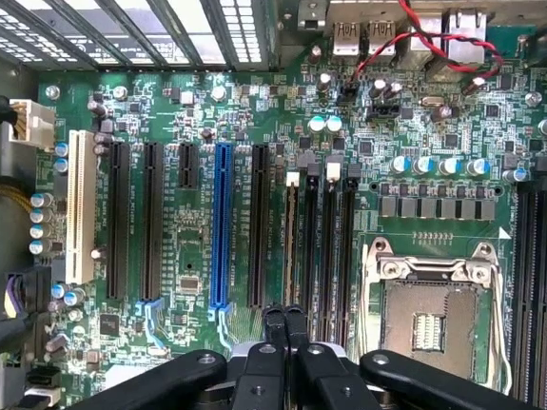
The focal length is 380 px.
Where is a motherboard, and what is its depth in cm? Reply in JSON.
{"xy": [188, 106], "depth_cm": 21.6}
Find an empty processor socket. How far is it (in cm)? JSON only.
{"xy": [430, 314], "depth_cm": 20.5}
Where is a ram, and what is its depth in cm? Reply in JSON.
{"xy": [291, 241], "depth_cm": 20.8}
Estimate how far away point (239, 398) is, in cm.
8.2
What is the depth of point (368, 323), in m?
0.208
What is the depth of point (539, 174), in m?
0.199
